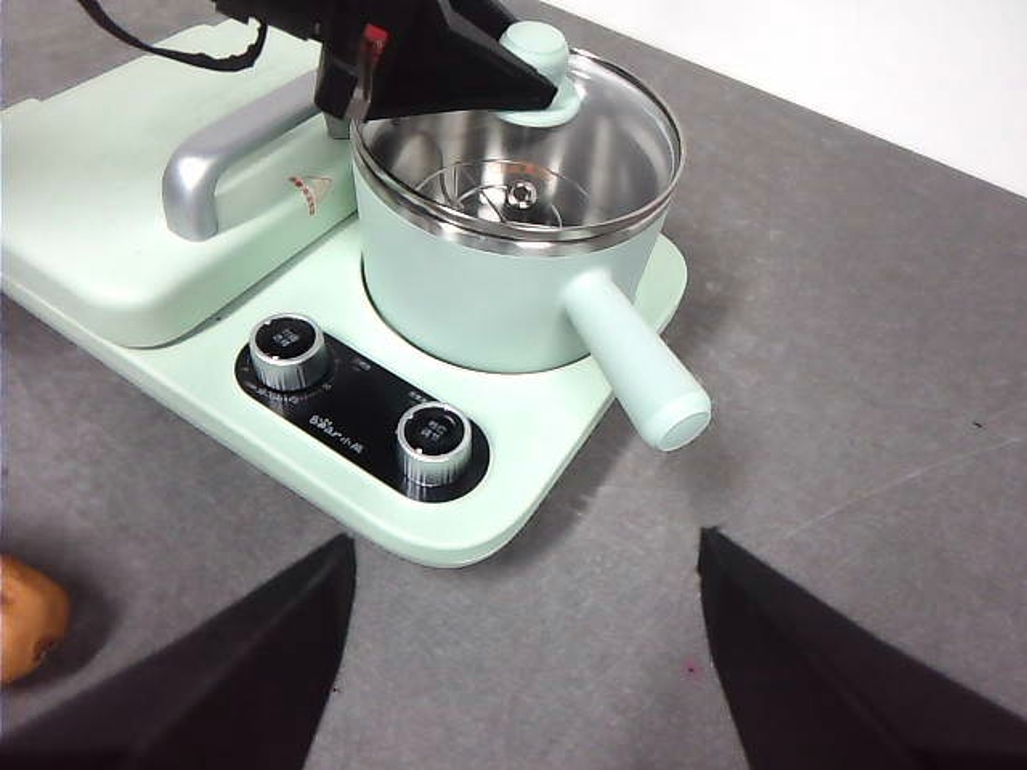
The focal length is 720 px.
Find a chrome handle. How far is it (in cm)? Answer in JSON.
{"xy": [194, 169], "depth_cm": 33.7}
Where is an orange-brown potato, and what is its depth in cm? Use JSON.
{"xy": [34, 602], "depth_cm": 29.0}
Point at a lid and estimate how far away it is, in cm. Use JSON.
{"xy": [594, 175], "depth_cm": 38.8}
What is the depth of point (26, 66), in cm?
57.4
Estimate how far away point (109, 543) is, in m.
0.345
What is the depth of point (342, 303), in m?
0.384
